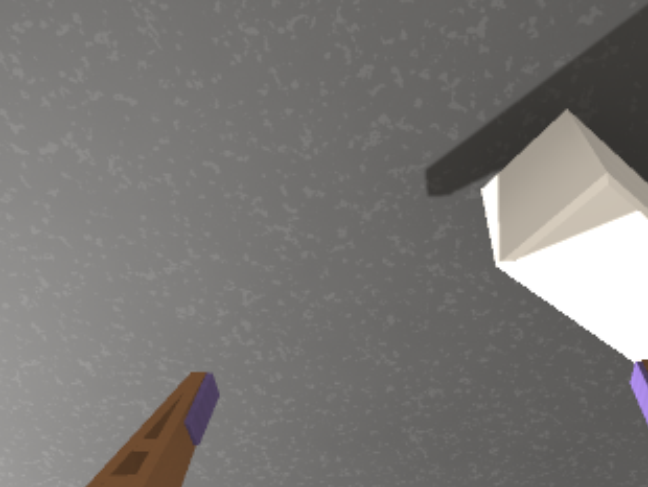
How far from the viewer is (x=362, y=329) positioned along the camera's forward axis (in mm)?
177

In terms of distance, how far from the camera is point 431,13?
0.361 feet

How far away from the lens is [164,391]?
212 mm

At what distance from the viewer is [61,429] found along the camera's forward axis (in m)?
0.235

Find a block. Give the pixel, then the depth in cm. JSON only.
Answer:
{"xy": [615, 253], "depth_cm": 10.0}

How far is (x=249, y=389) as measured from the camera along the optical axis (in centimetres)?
20.5

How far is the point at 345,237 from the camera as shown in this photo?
15.4cm
